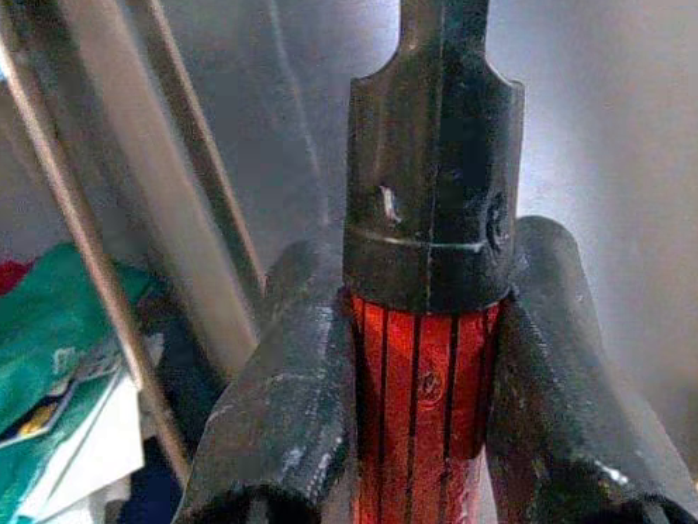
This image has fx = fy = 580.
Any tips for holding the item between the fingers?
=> Grip it firmly around the ribbed part so it doesn't twist.
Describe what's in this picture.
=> A close-up of a red and black tool-like object between two dark gripper fingers, with a grey surface behind it and green and white items at the left.
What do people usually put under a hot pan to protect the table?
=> A trivet
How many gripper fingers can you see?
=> Two
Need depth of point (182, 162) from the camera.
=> 29.1cm.
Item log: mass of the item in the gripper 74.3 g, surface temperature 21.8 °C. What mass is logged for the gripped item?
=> The logged mass is 74.3 g.
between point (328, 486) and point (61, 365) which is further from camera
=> Point (61, 365).
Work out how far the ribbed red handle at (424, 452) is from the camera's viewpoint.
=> 8.0cm.
